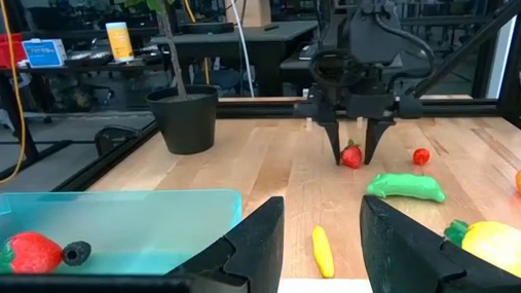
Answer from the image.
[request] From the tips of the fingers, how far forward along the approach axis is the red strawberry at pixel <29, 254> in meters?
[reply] 0.146 metres.
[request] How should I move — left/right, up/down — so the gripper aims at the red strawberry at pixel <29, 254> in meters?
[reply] 0.245 metres to the left, 0.128 metres down.
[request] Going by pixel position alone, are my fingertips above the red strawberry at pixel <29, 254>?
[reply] Yes.
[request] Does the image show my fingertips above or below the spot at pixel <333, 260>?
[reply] Above.
